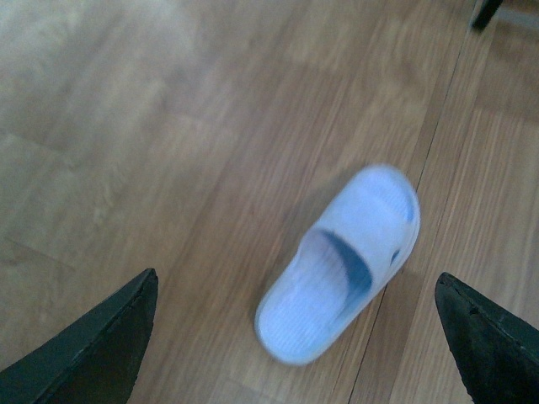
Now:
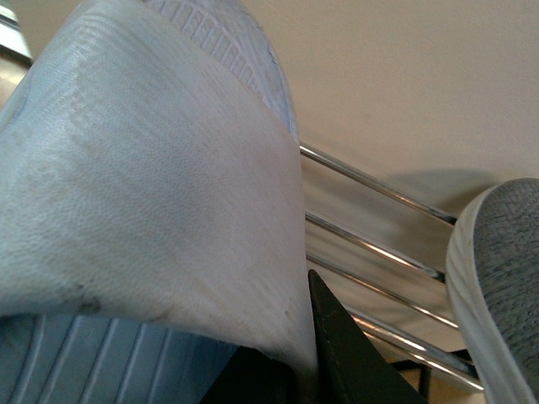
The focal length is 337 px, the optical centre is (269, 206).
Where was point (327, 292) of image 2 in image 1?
on the gripper
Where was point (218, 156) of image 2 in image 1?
moved
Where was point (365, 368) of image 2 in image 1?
on the gripper
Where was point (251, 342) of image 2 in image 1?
moved
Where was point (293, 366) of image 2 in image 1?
on the gripper
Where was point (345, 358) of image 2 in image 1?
on the gripper
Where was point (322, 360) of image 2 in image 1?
on the gripper
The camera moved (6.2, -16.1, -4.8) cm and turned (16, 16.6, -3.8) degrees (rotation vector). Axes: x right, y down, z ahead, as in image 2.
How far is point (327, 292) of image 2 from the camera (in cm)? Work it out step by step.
Same point in image 1: it moves with the camera, so can't triangulate
Depth ≈ 8.1 cm
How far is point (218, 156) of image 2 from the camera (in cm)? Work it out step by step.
Same point in image 1: it moved, so can't triangulate
Depth ≈ 6.9 cm
